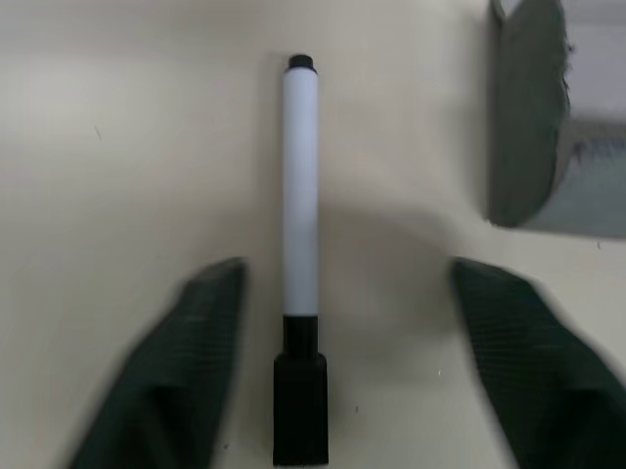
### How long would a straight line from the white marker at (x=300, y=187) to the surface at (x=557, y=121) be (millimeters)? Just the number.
58

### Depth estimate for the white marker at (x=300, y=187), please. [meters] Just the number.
0.099

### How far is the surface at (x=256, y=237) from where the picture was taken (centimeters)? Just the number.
10.0

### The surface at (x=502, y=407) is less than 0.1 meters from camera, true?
Yes.

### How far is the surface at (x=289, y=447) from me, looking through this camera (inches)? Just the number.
3.5

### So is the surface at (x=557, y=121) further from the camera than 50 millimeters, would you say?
Yes.

